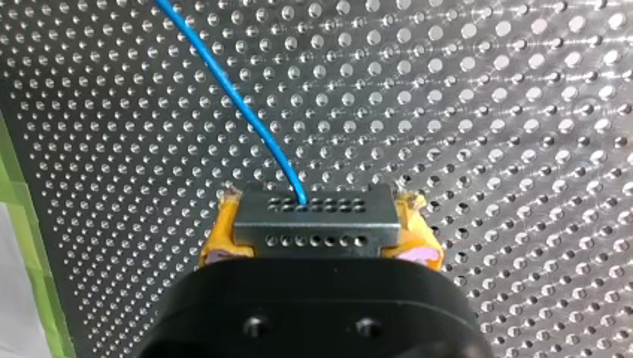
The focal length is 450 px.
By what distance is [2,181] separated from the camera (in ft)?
1.591

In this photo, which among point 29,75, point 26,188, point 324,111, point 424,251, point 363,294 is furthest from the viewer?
point 26,188

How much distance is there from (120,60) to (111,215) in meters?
0.156

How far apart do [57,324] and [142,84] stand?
34.0 cm

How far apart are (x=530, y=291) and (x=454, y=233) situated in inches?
2.70

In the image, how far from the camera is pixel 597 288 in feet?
1.019

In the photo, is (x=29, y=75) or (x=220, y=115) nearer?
(x=220, y=115)

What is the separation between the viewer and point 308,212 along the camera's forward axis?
0.115 metres

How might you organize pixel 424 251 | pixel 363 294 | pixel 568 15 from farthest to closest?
1. pixel 568 15
2. pixel 424 251
3. pixel 363 294

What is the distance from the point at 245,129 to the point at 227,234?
0.832 ft

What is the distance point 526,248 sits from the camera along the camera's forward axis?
0.316 m

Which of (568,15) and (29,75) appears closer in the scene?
(568,15)

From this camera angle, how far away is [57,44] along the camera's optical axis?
39.4cm

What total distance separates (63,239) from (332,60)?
35.6 cm

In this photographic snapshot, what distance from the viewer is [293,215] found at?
11.4cm

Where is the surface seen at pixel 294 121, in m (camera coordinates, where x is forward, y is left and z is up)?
(0.342, 0.018, 0.053)

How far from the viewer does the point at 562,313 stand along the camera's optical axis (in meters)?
0.326

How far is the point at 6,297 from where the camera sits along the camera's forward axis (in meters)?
0.558

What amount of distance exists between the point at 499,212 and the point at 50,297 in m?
0.499

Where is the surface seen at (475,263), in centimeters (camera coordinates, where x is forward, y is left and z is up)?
(33.2, -11.6, -5.3)

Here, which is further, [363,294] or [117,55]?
[117,55]

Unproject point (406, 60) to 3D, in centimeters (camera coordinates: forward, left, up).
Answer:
(29.9, -5.9, 8.7)

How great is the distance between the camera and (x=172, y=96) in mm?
372
